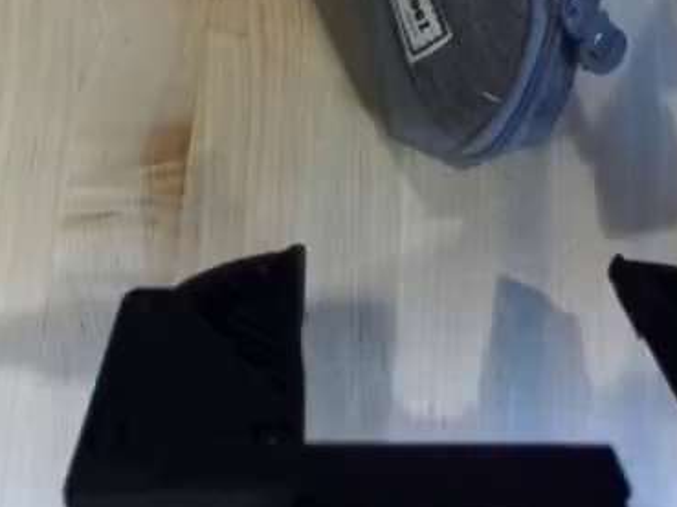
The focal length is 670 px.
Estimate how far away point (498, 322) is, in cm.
28.4
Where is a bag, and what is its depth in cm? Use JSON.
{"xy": [468, 21], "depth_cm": 24.4}
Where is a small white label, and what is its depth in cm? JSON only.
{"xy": [428, 35], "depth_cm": 26.0}
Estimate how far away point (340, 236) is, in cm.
28.1
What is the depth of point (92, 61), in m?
0.281
